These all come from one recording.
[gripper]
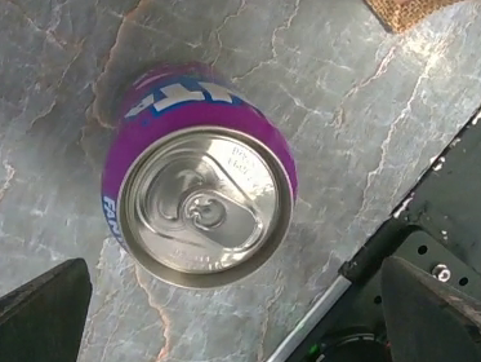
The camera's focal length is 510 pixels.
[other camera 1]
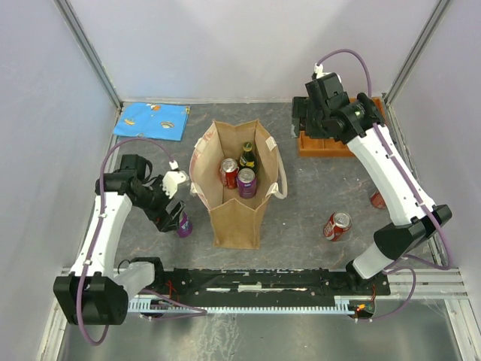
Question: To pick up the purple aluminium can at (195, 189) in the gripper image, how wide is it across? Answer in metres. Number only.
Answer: 0.064

